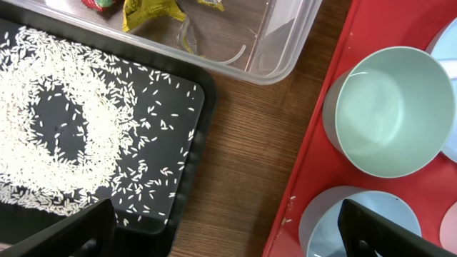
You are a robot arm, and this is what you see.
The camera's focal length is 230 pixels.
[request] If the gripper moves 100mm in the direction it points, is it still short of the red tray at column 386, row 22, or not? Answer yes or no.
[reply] yes
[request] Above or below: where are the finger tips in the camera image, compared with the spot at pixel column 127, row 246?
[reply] The finger tips appear above the spot at pixel column 127, row 246 in the camera image.
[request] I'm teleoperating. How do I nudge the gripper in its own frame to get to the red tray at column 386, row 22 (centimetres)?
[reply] Shift 17cm to the right, 7cm up and 20cm forward.
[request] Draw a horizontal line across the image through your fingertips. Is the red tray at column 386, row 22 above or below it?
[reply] The red tray at column 386, row 22 appears above the fingertips in the image.
